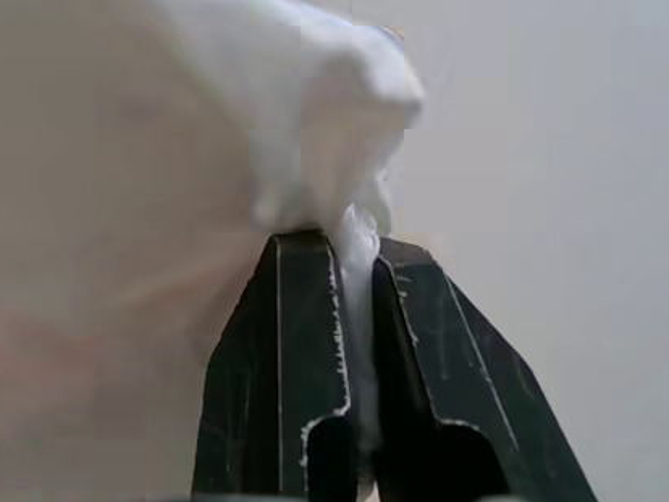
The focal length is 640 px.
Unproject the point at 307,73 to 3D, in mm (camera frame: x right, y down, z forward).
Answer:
(-3, -21, 74)

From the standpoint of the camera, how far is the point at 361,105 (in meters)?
0.075

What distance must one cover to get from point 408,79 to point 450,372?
3.4 centimetres

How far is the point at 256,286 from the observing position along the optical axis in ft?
0.249

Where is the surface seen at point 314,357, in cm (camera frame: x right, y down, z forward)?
(-0.2, 1.0, 6.3)

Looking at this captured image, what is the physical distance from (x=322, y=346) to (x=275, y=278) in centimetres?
1.2

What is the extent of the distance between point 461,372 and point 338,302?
1.4cm

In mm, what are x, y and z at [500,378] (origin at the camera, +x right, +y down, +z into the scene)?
(16, 13, 66)

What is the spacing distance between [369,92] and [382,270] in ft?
0.069

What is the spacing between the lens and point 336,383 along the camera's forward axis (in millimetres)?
62

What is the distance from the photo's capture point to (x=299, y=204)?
8.0 cm

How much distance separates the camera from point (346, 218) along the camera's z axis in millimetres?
79

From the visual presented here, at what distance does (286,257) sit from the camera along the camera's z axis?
75mm

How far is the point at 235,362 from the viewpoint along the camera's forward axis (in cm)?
6.7

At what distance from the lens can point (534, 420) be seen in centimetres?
6.4

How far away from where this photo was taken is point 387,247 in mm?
80
